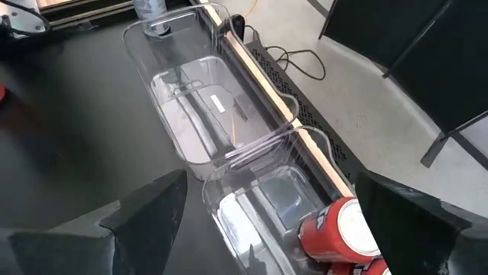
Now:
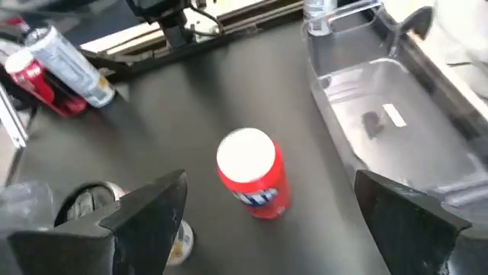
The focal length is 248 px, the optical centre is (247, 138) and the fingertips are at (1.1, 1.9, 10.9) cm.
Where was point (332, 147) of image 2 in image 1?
[169, 139]
